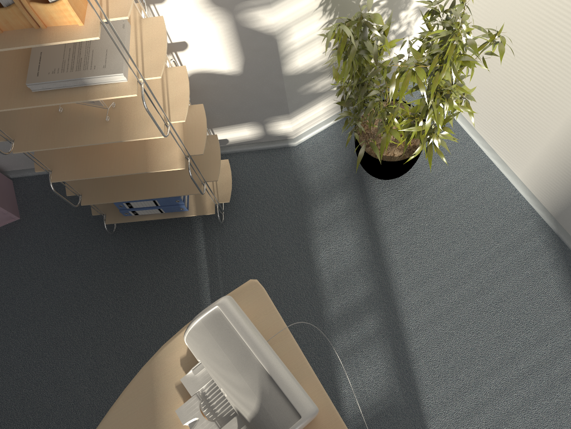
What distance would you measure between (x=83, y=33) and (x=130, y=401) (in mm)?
1084

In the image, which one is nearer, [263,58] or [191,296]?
[263,58]

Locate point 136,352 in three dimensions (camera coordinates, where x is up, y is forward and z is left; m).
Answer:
(-0.65, 2.33, 0.70)

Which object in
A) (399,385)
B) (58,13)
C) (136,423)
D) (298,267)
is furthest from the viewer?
(298,267)

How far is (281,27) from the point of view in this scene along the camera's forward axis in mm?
1867

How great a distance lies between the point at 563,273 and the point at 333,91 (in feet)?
4.48

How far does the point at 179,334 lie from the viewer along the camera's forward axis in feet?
5.27

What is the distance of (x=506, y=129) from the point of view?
230cm

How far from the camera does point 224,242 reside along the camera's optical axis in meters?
2.48

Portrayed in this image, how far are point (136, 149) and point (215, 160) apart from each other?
0.37 metres

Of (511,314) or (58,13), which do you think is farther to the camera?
(511,314)

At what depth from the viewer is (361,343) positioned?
7.36 ft

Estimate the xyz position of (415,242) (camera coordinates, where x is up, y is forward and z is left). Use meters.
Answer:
(-0.14, 2.38, -0.62)

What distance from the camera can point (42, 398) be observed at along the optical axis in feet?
7.55

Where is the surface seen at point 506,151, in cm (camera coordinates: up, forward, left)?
(30, 239, -107)

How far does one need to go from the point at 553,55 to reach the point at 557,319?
1.14 m

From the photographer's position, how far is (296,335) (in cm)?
228

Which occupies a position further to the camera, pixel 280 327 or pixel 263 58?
pixel 263 58

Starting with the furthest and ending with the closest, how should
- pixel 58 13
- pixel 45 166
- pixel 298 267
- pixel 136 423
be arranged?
pixel 298 267, pixel 45 166, pixel 136 423, pixel 58 13

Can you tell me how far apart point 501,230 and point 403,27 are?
3.49 feet

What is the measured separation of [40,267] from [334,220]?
1.52 metres

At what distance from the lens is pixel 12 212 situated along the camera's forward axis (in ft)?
8.50

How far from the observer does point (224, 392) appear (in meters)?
1.44
